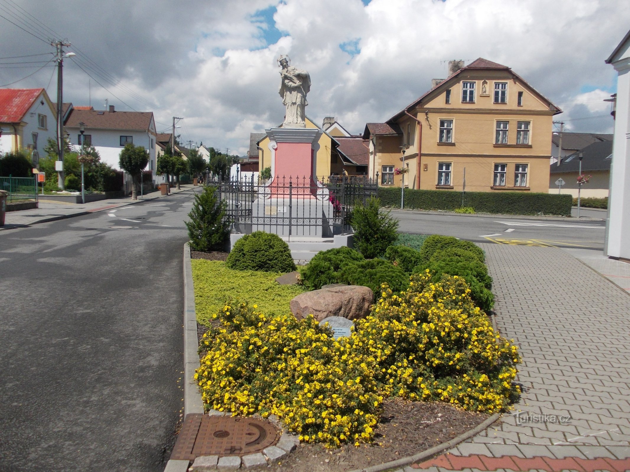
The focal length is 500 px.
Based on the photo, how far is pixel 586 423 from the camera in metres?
4.42

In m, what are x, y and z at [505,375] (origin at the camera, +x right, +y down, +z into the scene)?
(1.79, 1.31, 4.67)

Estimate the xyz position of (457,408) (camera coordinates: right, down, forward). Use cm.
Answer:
(132, 161, 462)

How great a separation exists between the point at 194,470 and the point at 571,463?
284 cm

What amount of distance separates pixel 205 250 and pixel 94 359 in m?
6.64

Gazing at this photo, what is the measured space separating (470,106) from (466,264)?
102 ft

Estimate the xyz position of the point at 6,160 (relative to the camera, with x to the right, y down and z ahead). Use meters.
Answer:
(-20.86, -5.10, 33.53)

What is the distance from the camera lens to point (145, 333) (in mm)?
6594

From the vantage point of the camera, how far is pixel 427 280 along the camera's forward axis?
23.7 ft

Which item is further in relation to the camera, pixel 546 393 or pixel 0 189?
pixel 0 189

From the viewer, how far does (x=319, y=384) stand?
4.09 m

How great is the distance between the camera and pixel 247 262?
32.9ft

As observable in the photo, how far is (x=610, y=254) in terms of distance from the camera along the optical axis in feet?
44.8

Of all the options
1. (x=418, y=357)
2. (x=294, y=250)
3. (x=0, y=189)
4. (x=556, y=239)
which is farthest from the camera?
(x=0, y=189)

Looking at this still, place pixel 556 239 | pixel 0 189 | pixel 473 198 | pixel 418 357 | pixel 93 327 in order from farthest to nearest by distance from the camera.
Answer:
1. pixel 473 198
2. pixel 0 189
3. pixel 556 239
4. pixel 93 327
5. pixel 418 357

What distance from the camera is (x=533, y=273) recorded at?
37.1ft

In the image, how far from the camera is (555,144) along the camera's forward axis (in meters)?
79.2

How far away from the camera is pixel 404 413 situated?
446 centimetres

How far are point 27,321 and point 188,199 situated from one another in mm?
34682

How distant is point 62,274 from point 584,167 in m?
54.4

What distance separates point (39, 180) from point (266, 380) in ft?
83.1

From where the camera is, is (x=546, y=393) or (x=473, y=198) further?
(x=473, y=198)

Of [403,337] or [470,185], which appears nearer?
[403,337]
